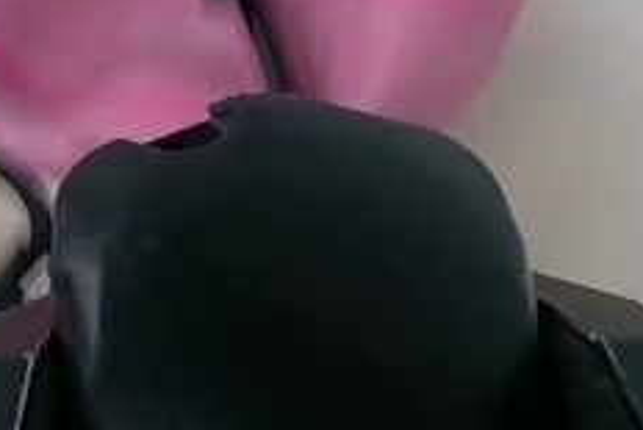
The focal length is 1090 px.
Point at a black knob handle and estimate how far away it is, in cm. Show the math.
Position in the image: (281, 392)
Edges: (81, 406), (528, 360)
Size in pixels = √((528 − 81)² + (406 − 360)²) = 449 px
Real size ≈ 3.2 cm
Distance = focal length × real size / size in pixels = 1090 × 3.2 / 449 = 7.8 cm
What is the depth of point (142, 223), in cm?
8.0
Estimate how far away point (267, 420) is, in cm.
7.3
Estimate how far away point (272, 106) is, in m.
0.092
